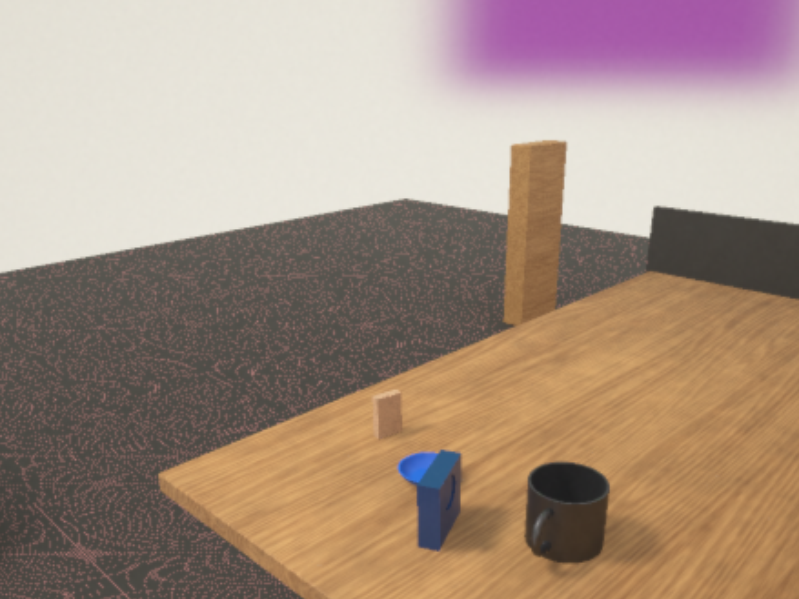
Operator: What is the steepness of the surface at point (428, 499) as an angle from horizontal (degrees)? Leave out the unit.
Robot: 90
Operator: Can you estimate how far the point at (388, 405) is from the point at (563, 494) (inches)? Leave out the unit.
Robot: 12
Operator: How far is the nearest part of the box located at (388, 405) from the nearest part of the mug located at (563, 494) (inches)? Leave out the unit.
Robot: 11
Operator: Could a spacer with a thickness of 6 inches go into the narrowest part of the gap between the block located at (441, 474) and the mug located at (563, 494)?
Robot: No.
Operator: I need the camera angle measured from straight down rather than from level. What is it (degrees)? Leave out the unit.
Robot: 73
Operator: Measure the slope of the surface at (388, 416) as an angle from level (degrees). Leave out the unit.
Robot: 90
